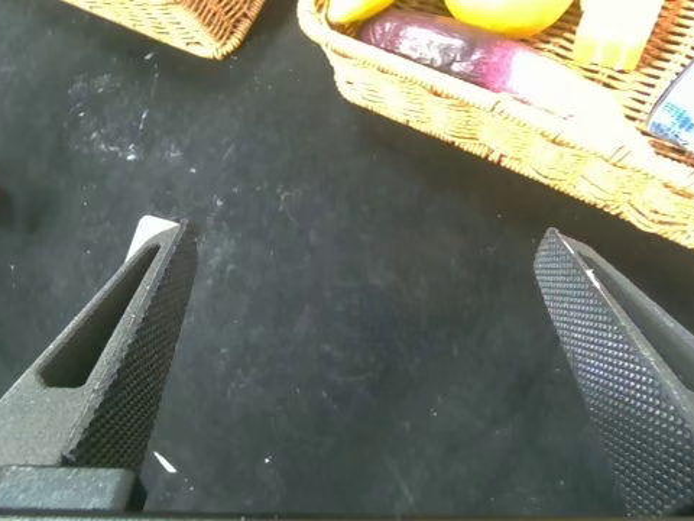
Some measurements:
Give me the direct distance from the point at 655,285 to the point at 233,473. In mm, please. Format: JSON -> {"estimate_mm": 259}
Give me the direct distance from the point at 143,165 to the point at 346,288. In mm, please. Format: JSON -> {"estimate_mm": 201}
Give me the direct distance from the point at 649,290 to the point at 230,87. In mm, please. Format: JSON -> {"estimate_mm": 306}
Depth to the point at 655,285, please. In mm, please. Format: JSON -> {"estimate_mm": 239}
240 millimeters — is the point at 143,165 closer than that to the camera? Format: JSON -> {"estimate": false}
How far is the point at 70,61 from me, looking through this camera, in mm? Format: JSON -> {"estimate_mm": 427}
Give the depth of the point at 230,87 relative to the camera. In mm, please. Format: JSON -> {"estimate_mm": 357}
